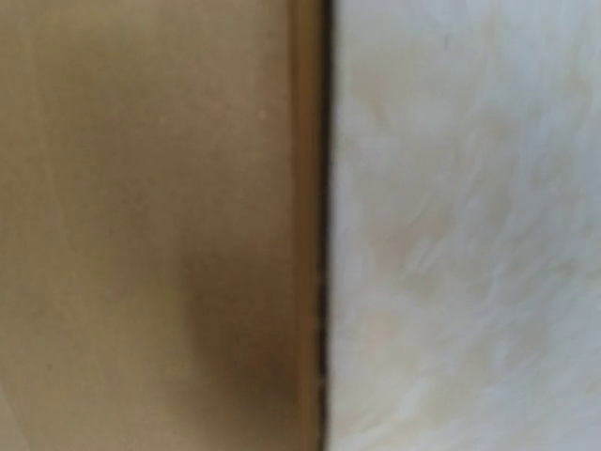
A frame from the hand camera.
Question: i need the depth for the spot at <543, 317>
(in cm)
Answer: Around 25.2 centimetres.

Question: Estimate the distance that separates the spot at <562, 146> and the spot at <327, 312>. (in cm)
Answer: Around 13.5 centimetres.

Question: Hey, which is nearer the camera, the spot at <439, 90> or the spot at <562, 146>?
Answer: The spot at <439, 90>.

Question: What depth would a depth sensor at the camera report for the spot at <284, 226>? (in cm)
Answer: Around 15.9 centimetres.

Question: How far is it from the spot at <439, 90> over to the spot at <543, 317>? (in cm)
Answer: Around 16.0 centimetres.

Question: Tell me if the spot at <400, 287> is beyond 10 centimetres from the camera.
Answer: Yep.

